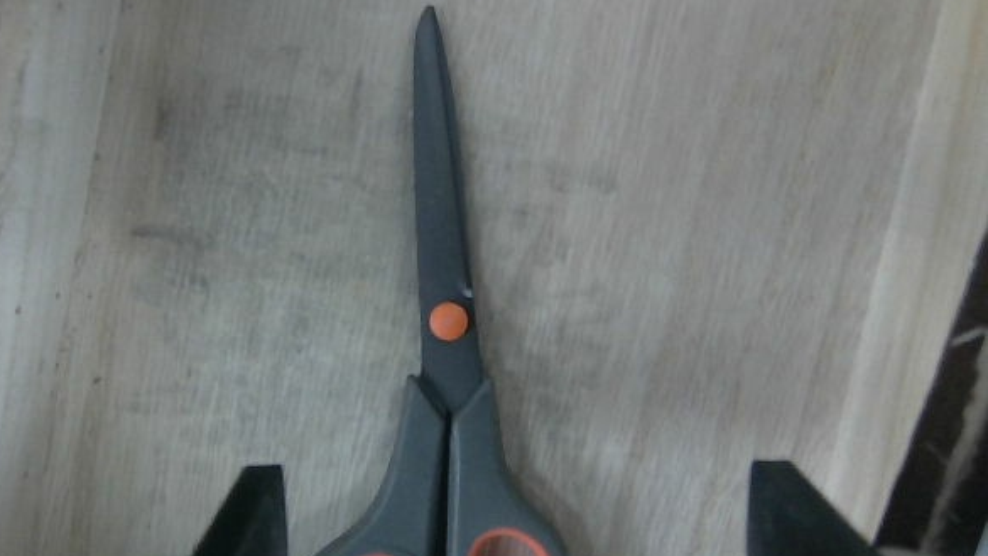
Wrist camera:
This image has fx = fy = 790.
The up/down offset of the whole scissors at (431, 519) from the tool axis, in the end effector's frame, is 3.0 centimeters down.
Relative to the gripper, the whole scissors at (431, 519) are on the left.
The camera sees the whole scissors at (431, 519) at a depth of 20.0 centimeters.
